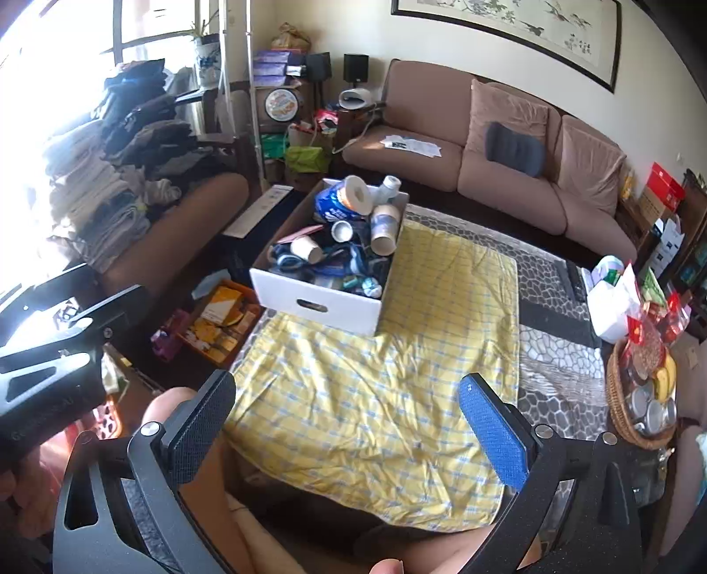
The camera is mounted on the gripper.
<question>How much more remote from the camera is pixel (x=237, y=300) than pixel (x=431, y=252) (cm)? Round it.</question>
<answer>24 centimeters</answer>
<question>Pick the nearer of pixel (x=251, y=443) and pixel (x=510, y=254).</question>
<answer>Pixel (x=251, y=443)</answer>
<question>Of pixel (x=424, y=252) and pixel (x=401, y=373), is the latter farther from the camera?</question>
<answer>No</answer>
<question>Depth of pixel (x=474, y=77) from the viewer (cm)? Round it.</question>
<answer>114 centimeters</answer>
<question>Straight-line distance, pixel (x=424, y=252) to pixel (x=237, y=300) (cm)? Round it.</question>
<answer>67 centimeters</answer>
